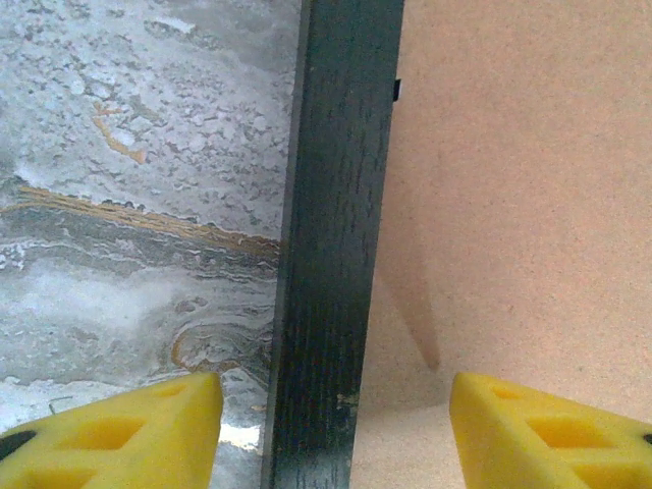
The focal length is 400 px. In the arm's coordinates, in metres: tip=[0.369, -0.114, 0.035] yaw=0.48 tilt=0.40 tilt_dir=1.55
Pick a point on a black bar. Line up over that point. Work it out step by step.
Black bar: pixel (349, 38)
Going straight down, the gripper lands at: (336, 395)
Offset right in the image ≈ 0.001 m
Offset up in the image ≈ 0.075 m
Image right, in the arm's axes = (cos(yaw), sin(yaw)) = (cos(0.48), sin(0.48)) = (0.887, 0.462)
Image up, in the arm's axes = (-sin(yaw), cos(yaw)) = (-0.462, 0.887)
Move = offset right * image right + offset up * image up = 0.001 * (0.887, 0.462) + 0.075 * (-0.462, 0.887) = (-0.034, 0.067) m
New position = tip + move = (0.369, -0.114) + (-0.034, 0.067) = (0.335, -0.047) m
Length of the move = sqrt((-0.034)^2 + 0.067^2) = 0.075 m
Lined up already (within 0.02 m)? 0.075 >= 0.02, so no
